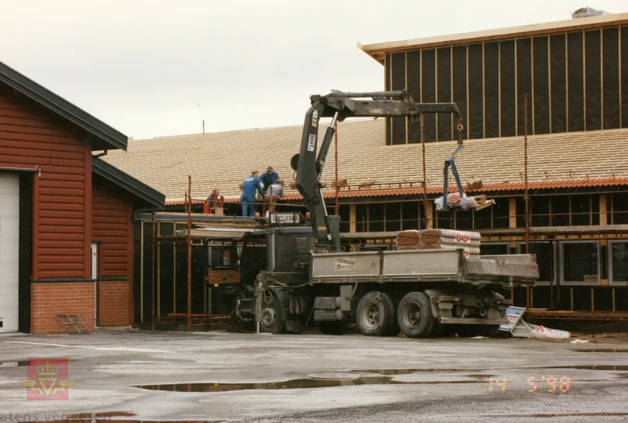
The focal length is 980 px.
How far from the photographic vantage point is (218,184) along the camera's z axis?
33.0 m

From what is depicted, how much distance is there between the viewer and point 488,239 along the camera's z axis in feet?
85.2

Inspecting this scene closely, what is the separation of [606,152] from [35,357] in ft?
56.2

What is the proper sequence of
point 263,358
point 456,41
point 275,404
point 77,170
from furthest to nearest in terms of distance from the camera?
point 456,41
point 77,170
point 263,358
point 275,404

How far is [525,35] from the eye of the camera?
30.2m

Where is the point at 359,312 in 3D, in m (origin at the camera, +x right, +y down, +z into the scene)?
(0.99, 2.20, 21.50)

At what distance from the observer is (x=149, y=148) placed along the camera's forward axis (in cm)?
4171

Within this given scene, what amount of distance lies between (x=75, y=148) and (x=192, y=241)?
5.25 meters

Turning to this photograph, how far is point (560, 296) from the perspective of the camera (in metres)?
24.8

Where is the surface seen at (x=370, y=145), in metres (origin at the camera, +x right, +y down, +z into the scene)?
(1.94, -2.26, 33.66)

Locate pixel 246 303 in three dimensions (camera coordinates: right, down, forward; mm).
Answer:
(-1641, 2237, 23780)

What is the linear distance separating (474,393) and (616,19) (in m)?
21.3

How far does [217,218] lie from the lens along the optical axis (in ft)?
89.7

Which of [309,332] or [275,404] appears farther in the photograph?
[309,332]

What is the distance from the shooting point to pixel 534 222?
83.7 feet

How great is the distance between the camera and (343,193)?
27.6m

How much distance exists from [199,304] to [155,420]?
731 inches

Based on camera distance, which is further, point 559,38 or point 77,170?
point 559,38

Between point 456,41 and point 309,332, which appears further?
point 456,41

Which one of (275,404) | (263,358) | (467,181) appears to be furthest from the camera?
(467,181)

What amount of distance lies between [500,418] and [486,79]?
2360cm

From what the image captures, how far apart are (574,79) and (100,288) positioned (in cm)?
1520

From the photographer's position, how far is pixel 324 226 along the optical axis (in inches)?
931
